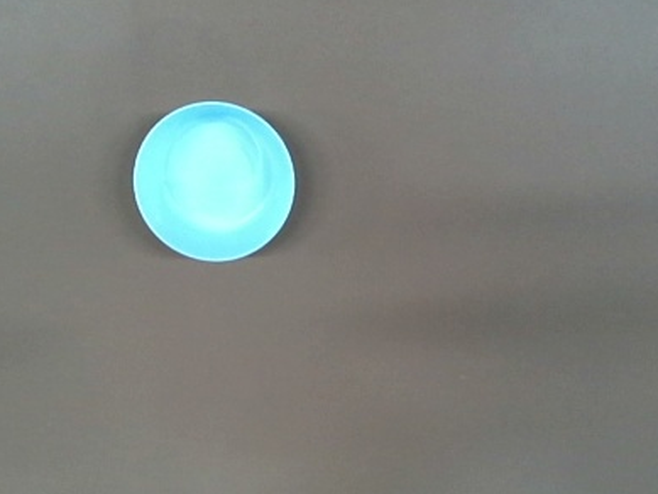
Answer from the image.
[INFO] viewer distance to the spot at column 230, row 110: 49 cm
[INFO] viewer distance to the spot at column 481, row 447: 62 cm
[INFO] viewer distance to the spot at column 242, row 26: 50 cm
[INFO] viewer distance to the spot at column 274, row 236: 55 cm
